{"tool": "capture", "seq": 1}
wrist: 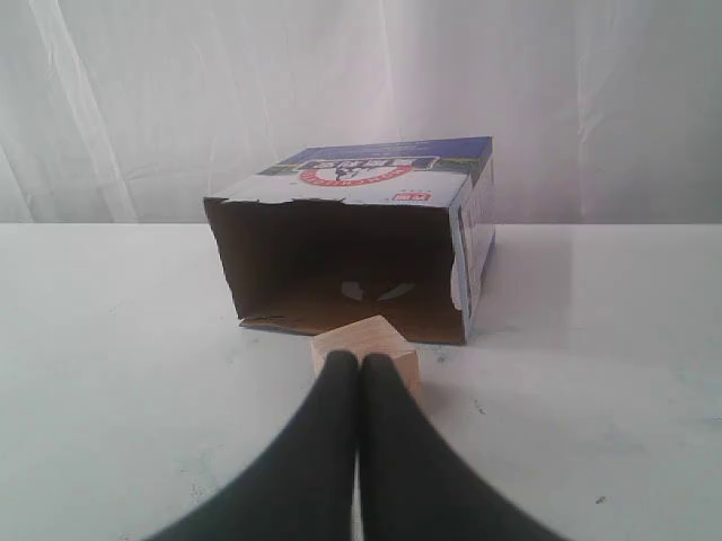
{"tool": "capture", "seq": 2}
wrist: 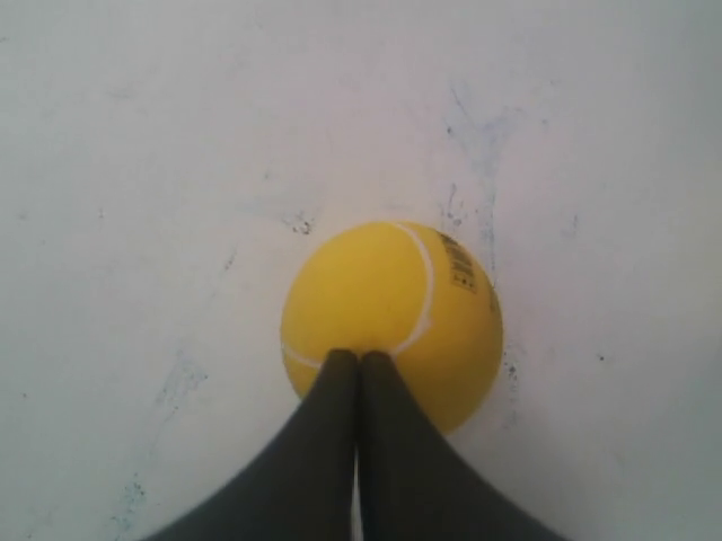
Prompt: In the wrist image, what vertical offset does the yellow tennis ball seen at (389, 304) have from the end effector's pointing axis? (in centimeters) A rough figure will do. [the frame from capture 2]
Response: up by 1 cm

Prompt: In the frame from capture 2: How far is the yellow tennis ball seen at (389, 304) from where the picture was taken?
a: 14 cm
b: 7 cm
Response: a

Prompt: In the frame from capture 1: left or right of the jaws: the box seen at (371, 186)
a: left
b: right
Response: b

